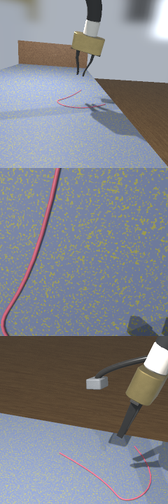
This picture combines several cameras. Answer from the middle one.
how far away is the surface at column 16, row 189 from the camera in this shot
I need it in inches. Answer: approx. 8.6in
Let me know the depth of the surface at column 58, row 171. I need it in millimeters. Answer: approx. 209mm
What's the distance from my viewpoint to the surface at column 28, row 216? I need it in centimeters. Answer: approx. 22.2cm
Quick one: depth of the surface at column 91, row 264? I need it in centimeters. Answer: approx. 22.8cm
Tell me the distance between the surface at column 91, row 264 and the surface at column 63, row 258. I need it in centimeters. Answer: approx. 2.5cm
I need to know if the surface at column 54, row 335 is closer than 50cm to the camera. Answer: yes
